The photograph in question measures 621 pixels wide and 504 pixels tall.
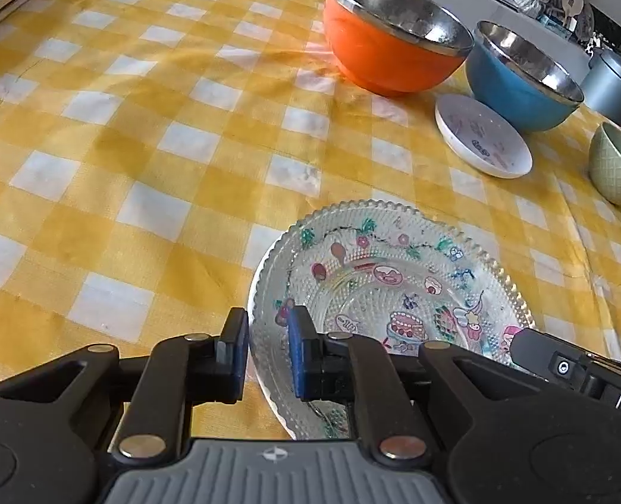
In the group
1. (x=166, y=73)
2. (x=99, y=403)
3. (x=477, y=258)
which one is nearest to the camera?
(x=99, y=403)

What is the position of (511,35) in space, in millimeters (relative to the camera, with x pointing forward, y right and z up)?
(382, 212, 215)

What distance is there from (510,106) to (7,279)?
0.377m

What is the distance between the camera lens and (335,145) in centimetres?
27.4

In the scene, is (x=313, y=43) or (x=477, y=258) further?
(x=313, y=43)

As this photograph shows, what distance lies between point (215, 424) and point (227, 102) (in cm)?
19.5

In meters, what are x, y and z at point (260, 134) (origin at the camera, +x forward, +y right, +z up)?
(0.255, -0.029, 0.069)

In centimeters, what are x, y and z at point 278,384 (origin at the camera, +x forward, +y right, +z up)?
(15.0, -1.0, -4.6)

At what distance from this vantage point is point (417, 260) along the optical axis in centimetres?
22.2

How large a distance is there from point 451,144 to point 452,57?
0.064m

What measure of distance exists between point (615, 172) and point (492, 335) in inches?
10.67

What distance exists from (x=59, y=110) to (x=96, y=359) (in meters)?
0.190

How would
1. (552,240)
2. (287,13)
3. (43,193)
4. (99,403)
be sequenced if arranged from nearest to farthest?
(99,403), (43,193), (552,240), (287,13)

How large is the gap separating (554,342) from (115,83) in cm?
27.0

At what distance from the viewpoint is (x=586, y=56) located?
140.7cm

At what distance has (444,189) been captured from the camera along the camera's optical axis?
286 mm

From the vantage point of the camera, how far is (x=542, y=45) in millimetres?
1392

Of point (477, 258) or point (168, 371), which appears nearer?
point (168, 371)

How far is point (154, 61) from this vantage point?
0.875 ft

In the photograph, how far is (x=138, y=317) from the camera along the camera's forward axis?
16.5 cm

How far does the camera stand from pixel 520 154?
34.0 centimetres

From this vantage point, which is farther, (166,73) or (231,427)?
(166,73)

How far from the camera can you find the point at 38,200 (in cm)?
17.7
